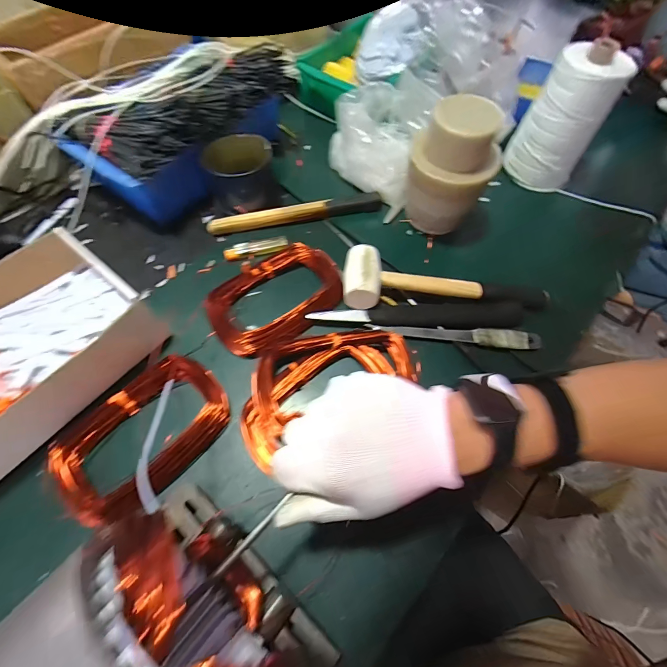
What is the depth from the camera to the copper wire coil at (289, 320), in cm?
42.9
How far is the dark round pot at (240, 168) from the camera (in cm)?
49.6
